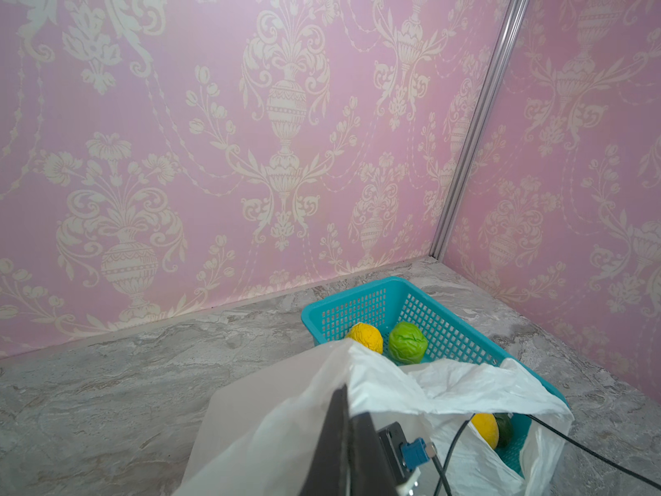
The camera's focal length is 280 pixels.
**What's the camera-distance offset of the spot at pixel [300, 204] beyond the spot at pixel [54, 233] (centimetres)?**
19.0

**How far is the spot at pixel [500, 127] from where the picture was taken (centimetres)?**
77.6

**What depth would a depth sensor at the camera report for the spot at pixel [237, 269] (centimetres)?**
63.4

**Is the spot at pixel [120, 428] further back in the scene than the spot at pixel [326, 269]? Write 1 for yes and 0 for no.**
0

